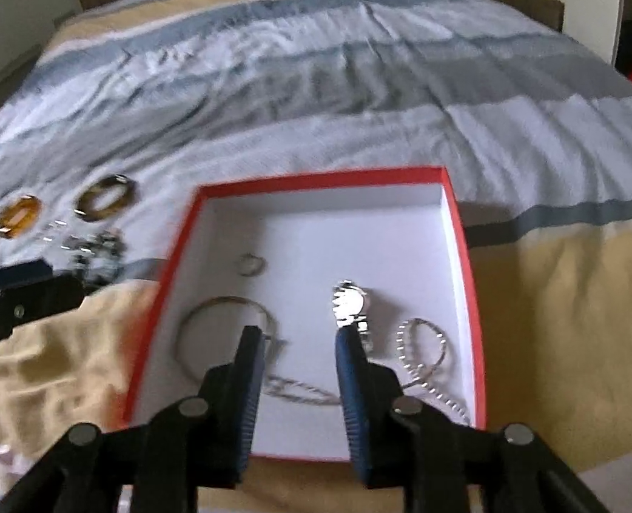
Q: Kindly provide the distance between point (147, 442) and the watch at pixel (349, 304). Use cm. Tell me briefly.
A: roughly 19.1 cm
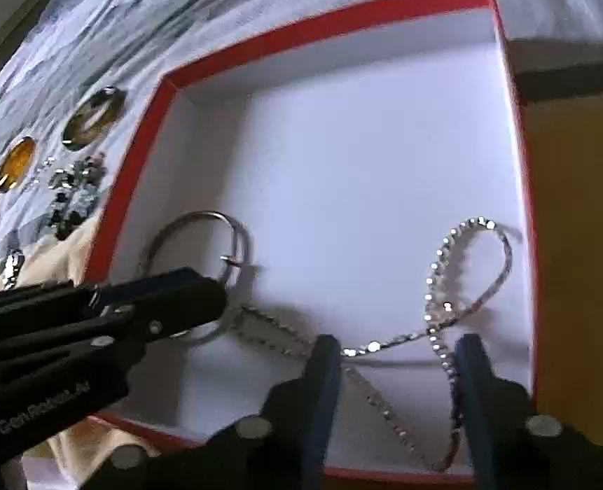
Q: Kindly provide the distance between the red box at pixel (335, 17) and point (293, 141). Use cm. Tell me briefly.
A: roughly 7.0 cm
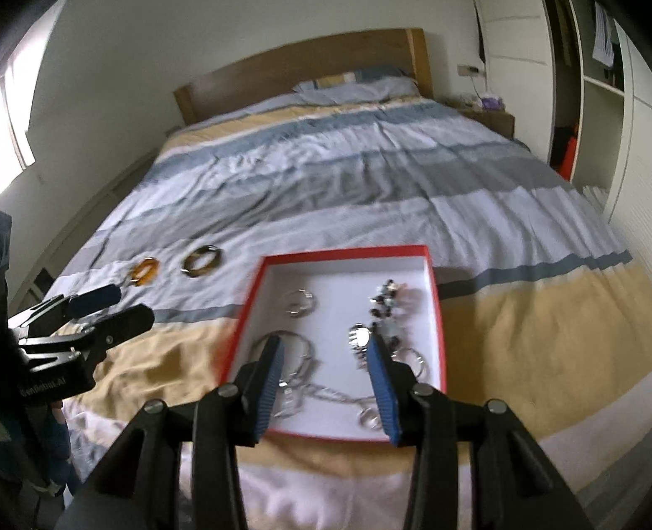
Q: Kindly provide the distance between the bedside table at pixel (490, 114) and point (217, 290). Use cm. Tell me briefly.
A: roughly 177.7 cm
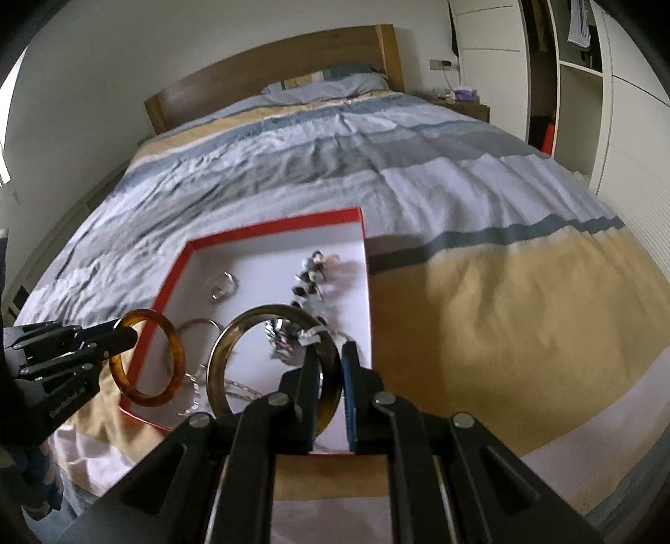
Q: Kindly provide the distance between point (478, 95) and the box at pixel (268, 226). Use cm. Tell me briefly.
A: roughly 188.1 cm
